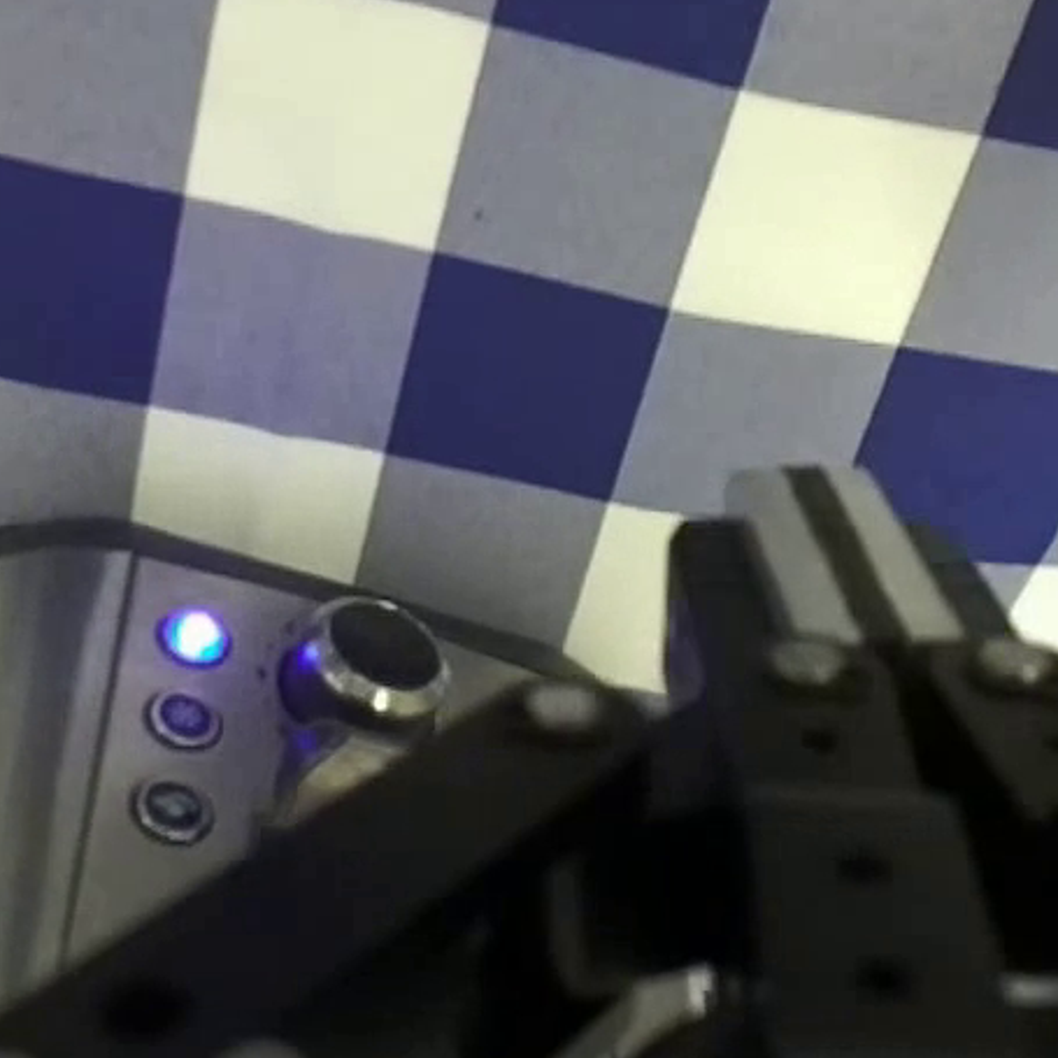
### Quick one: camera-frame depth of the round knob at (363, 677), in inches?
Around 10.9 in.

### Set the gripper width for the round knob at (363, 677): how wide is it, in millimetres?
Around 27 mm.

